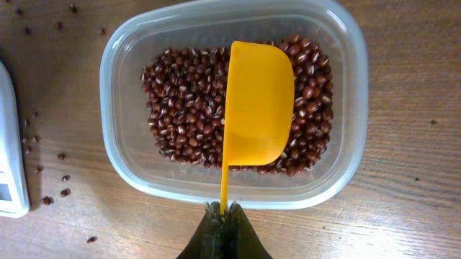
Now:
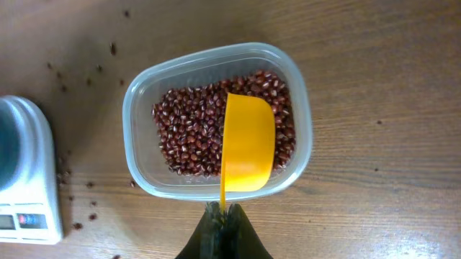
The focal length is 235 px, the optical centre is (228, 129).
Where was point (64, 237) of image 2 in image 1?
[31, 211]
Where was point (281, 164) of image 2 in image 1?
[308, 166]
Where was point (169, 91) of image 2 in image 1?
[166, 51]
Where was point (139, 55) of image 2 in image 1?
out of view
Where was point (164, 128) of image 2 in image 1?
[156, 100]
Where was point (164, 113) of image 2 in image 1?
[158, 80]
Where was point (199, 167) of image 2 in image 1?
[199, 155]
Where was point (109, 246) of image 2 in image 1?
[85, 226]
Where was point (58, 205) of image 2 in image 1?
[23, 175]
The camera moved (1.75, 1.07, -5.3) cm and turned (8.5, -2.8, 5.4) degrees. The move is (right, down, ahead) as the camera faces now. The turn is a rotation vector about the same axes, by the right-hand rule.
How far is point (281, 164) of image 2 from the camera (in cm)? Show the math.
In image 1: (308, 166)
Lens distortion: small
With the camera's turn undone = (308, 166) rotated by (-8.5, 2.8, -5.4) degrees = (329, 195)
Parallax in x = 329 - 281 = 48 px
Pixels from centre = 329 - 228 = 101 px
Depth = (focal length * move right - pixels from centre * move ahead) / parallax = (235 * 1.75 - 101 * (-5.3)) / 48 = (411.25 - (-535.3)) / 48 = 946.55 / 48 = 19.7 cm
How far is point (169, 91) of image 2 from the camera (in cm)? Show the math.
In image 1: (166, 51)
Lens distortion: small
With the camera's turn undone = (166, 51) rotated by (-8.5, 2.8, -5.4) degrees = (175, 94)
Parallax in x = 175 - 169 = 6 px, too small to triangulate
Depth ≈ 23.4 cm
